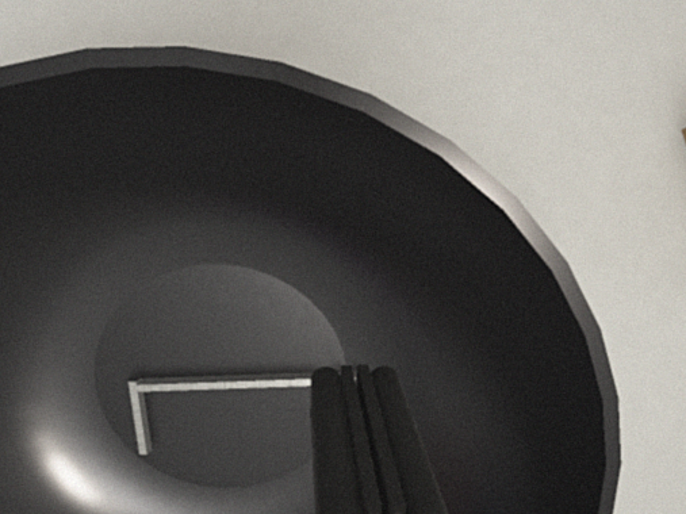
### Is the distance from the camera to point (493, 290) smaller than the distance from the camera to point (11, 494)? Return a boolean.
True

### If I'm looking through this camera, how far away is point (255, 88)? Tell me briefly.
I'd say 9.1 cm.

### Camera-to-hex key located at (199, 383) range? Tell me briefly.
It's about 14.9 cm away.

